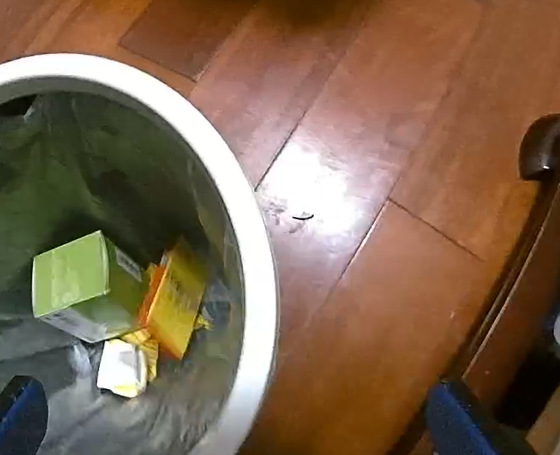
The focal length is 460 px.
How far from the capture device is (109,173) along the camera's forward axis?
0.306 m

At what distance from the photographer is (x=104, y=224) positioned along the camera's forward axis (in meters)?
0.365

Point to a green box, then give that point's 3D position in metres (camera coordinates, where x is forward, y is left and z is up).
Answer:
(75, 276), at (0.337, 0.160, -0.038)

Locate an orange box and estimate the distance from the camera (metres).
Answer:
(176, 302), 0.405 metres

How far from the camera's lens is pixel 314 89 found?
1.634 feet

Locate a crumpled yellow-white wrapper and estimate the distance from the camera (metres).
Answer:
(127,366), 0.396 metres

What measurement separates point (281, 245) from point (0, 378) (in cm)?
29.3

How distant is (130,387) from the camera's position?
1.283 ft

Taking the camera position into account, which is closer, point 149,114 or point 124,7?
point 149,114

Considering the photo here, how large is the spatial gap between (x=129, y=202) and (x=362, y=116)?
27.3 cm

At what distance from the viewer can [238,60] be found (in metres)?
0.505

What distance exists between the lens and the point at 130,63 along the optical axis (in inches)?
19.97

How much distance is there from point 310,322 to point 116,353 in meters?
0.191

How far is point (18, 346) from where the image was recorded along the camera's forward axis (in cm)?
31.7

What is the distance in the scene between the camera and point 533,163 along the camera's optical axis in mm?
468

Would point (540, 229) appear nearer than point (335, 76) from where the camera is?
Yes

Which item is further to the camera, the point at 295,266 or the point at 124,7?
the point at 124,7

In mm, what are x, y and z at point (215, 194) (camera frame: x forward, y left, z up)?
(209, 29, 15)

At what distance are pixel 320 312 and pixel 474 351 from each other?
15.8 cm

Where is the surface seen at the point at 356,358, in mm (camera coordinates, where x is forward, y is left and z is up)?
(451, -78, -131)
